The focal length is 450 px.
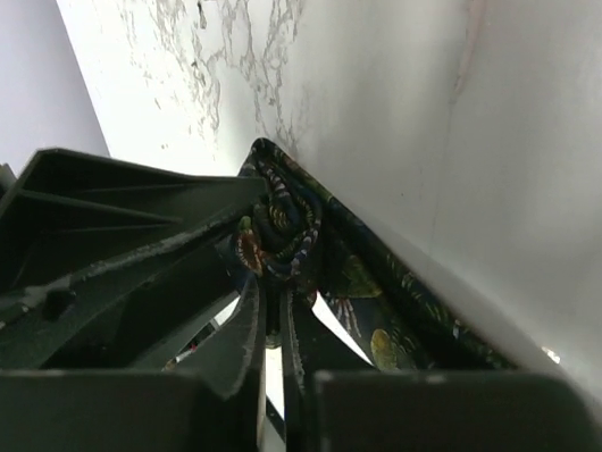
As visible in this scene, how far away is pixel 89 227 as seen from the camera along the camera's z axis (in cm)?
14.0

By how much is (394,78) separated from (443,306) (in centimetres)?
5.9

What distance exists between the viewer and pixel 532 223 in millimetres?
88

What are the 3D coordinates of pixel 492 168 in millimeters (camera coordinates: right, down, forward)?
(39, -12, 91)

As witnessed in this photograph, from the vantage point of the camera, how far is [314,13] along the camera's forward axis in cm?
12.0

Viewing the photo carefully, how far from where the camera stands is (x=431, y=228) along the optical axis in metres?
0.114

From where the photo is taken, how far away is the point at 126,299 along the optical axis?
0.535ft

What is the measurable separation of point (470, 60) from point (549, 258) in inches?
1.62

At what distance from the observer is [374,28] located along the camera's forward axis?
4.07 inches

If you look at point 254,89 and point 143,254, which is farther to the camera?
point 254,89

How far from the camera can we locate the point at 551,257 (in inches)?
3.44

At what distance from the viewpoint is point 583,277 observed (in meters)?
0.083

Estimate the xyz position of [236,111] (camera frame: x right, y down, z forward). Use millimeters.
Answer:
(-28, -49, 189)

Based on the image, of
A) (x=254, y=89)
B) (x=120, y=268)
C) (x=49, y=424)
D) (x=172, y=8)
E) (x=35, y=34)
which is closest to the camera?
(x=49, y=424)

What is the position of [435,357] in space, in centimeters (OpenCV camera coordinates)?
(3.6, 3.5, 12.1)

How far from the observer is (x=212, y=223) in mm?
142

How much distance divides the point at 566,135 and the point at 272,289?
0.280ft

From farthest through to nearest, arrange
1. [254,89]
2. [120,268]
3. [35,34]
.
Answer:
[35,34] → [254,89] → [120,268]

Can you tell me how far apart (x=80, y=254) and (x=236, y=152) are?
9.4cm

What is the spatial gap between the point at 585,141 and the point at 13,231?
0.141 meters

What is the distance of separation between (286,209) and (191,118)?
122 millimetres

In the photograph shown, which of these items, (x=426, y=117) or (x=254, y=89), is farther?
(x=254, y=89)

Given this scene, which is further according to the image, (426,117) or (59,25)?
(59,25)
